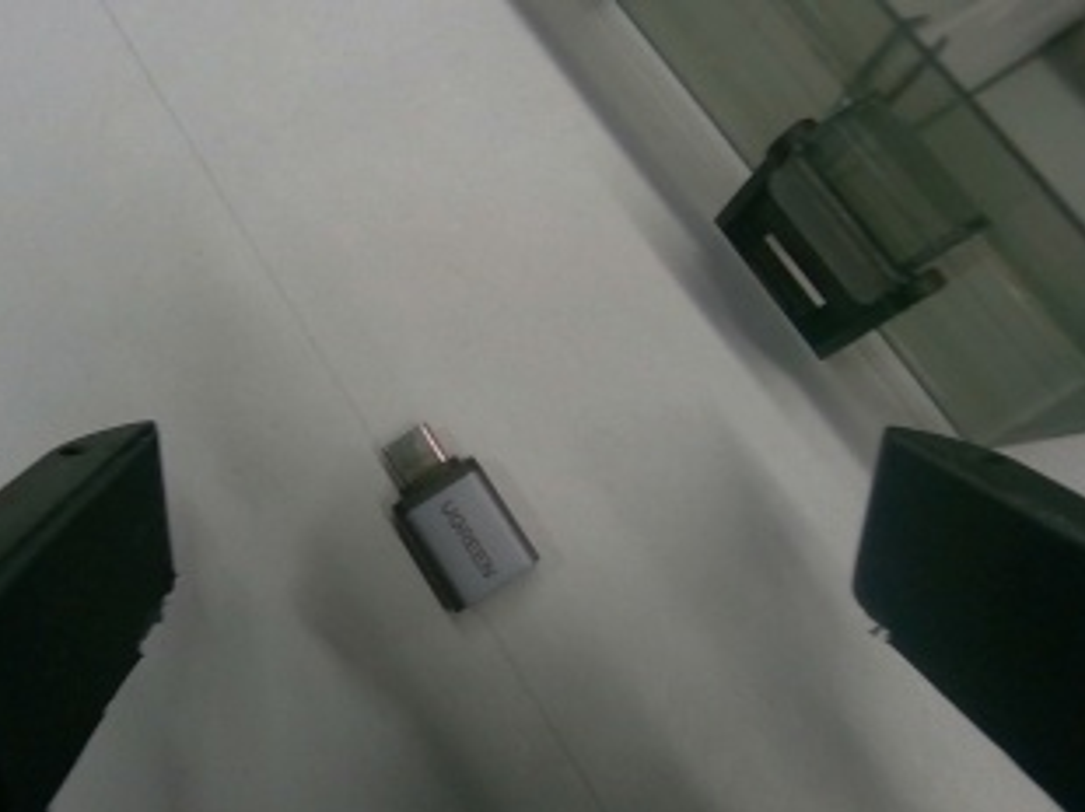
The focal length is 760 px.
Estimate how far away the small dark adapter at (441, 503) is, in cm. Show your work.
Physical size ≈ 2.8 cm
Edge pixels: (399, 438), (496, 588)
Size in pixels = sqrt((496 - 399)^2 + (588 - 438)^2) = 179 px
Distance from the camera = focal length * physical size / size in pixels = 760 * 2.8 / 179 = 11.9 cm
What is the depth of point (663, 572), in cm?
11.5
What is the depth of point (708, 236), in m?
0.123
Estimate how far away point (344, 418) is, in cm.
12.1
